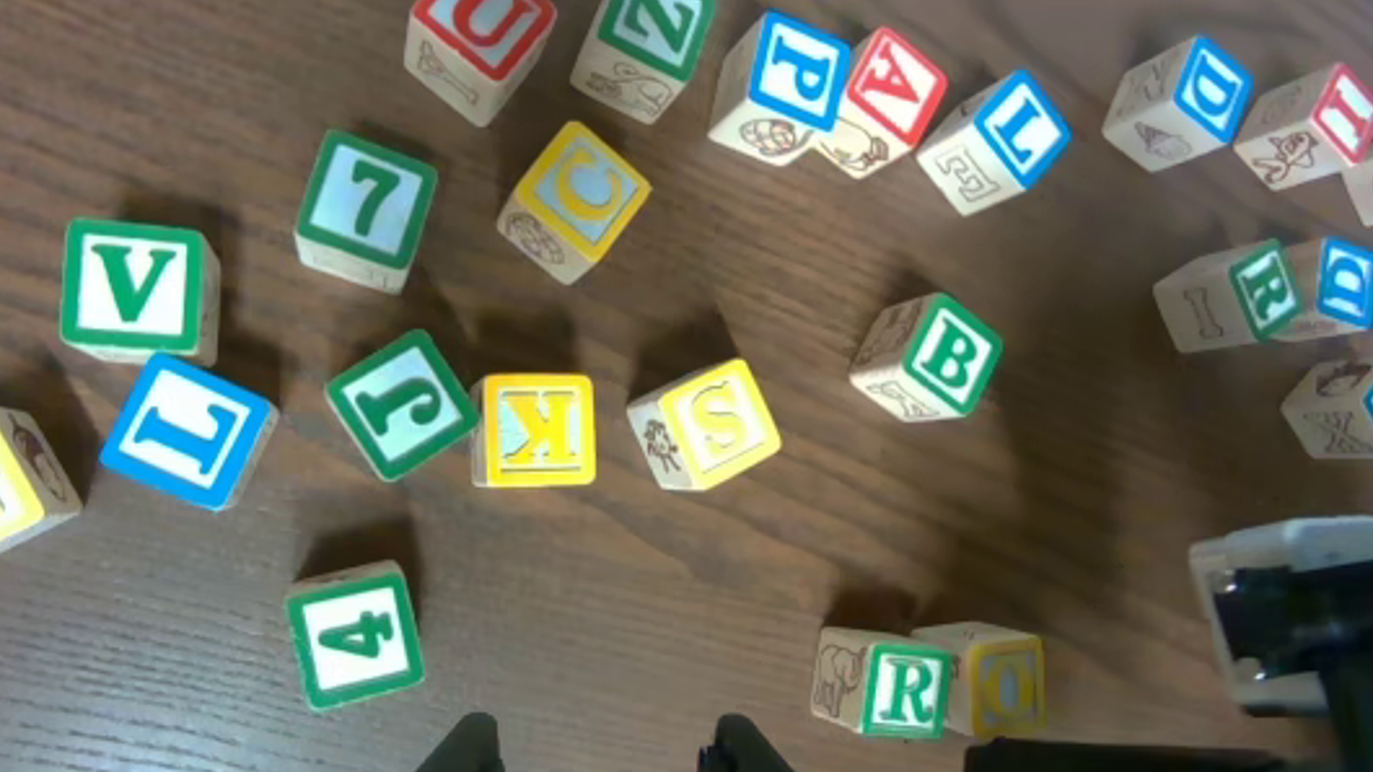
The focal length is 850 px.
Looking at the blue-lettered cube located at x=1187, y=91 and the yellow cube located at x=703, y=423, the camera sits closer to the yellow cube.
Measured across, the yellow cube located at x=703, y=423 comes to 4 cm.
